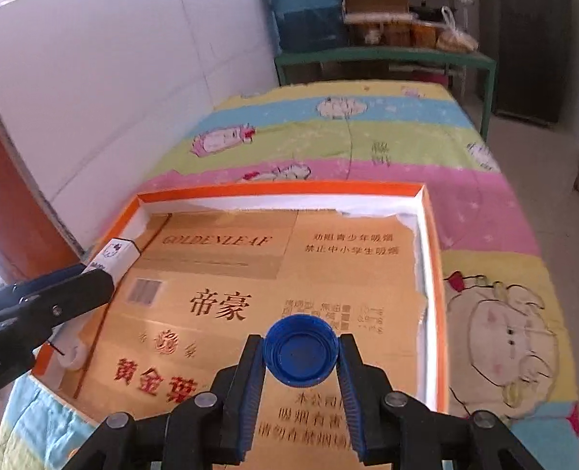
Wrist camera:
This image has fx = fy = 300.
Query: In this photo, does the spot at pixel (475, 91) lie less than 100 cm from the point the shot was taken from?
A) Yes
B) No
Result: B
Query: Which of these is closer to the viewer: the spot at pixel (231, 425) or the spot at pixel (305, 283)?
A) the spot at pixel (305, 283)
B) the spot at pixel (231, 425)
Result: B
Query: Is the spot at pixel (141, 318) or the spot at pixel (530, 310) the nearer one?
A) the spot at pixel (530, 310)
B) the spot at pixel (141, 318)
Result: A
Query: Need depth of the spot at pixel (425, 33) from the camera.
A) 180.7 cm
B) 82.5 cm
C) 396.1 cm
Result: B
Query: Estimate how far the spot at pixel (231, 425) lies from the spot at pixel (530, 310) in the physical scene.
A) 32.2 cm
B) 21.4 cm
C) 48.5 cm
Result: B
